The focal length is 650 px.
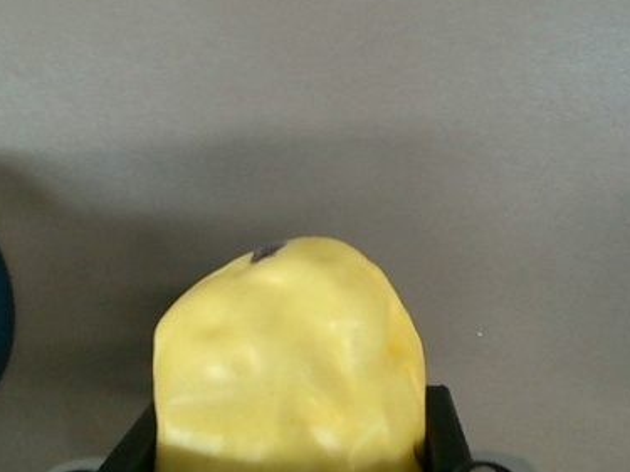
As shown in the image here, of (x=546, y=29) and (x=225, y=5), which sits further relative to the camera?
(x=225, y=5)

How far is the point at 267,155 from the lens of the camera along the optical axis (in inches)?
12.40

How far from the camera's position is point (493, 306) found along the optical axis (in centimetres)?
30.6

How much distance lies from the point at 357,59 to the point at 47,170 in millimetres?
170

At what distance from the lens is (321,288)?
138 millimetres

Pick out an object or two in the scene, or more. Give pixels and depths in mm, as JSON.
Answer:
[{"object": "potato", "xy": [288, 403], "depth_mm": 130}]

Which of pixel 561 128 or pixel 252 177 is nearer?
pixel 561 128

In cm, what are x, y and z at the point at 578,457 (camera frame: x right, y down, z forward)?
(12.5, 10.5, 31.0)

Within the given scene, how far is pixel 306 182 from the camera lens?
1.028ft

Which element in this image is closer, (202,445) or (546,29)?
(202,445)

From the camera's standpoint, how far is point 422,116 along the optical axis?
11.67 inches

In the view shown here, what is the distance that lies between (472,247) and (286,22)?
0.451ft

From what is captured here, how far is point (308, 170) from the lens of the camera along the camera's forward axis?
1.024 ft

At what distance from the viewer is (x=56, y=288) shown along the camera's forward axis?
0.35m

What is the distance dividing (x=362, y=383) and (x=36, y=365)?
283 millimetres

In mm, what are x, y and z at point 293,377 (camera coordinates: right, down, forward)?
(-4, 27, 131)

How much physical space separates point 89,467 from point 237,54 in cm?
22.3

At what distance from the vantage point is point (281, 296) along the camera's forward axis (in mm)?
137
